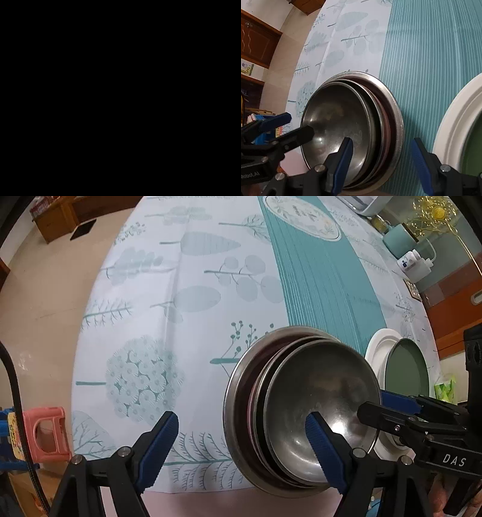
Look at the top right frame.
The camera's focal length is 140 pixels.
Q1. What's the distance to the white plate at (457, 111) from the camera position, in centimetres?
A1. 12.8 centimetres

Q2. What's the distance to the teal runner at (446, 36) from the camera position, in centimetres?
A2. 17.0 centimetres

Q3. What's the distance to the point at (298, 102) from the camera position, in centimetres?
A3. 30.9 centimetres

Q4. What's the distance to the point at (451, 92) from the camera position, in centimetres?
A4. 15.3 centimetres

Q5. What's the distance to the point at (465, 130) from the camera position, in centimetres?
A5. 12.7 centimetres

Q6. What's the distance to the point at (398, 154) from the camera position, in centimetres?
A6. 11.5 centimetres

